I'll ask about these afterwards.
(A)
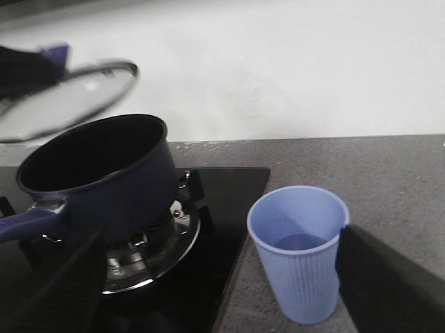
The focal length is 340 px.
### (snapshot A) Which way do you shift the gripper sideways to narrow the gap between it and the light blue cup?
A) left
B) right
B)

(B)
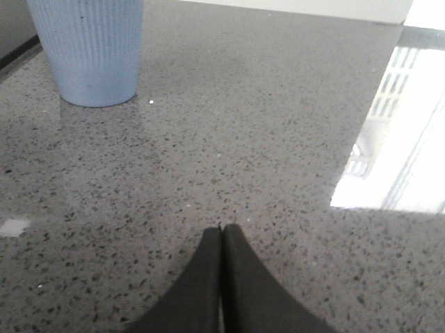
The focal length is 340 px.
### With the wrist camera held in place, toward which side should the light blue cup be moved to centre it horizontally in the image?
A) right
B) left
A)

